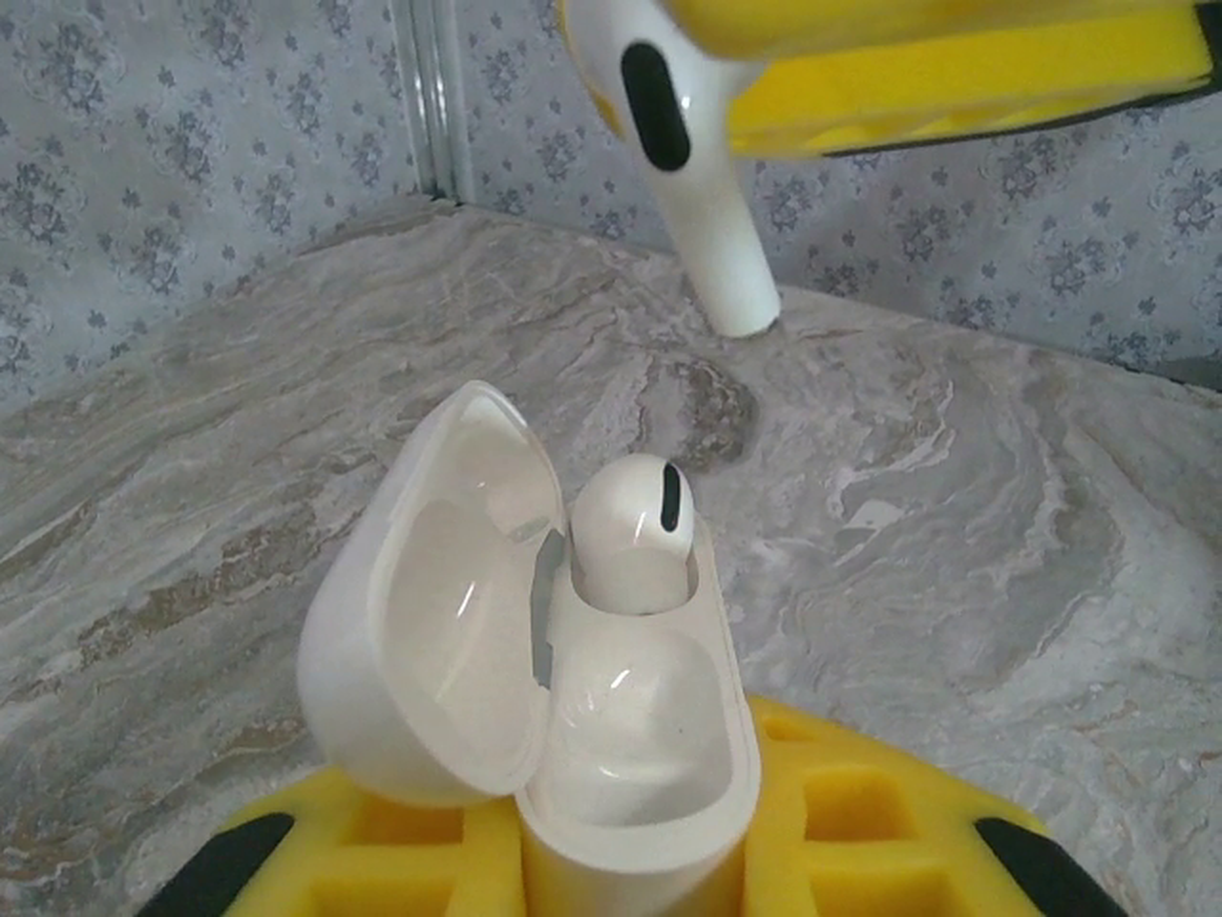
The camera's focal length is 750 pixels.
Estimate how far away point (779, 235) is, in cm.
67.0
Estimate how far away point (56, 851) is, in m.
0.27
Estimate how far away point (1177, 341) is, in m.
0.57
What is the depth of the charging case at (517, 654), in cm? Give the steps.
Real span: about 3.9 cm
Edge pixels: (346, 545), (754, 804)
Span in pixels = sqrt((754 - 346)^2 + (804 - 545)^2) = 483 px
Depth = focal length * real span / span in pixels = 750 * 3.9 / 483 = 6.1 cm
